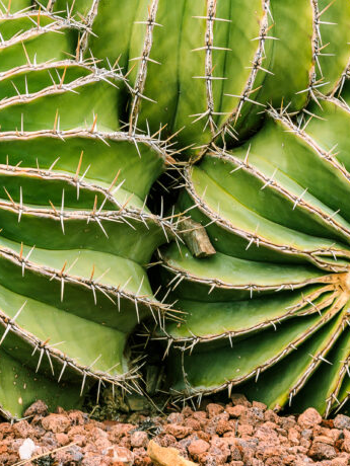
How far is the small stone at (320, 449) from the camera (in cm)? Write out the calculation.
Opposite edges: (307, 452), (336, 452)
True size ~ 7.4 cm
Size in the image = 336 - 307 = 29 px
Focal length ~ 910 px
Depth = focal length * true size / size in the image = 910 * 7.4 / 29 = 232.2 cm
